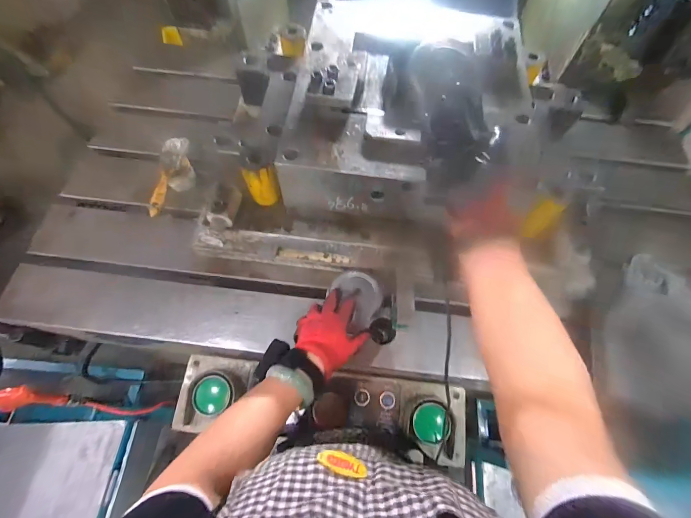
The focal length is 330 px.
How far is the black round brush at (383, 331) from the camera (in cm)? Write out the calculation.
Edges: (381, 317), (381, 345)
True size across the view ≈ 5.7 cm
Size in the image = 345 − 317 = 28 px
Distance = focal length × true size ÷ size in the image = 330 × 5.7 ÷ 28 = 67.2 cm
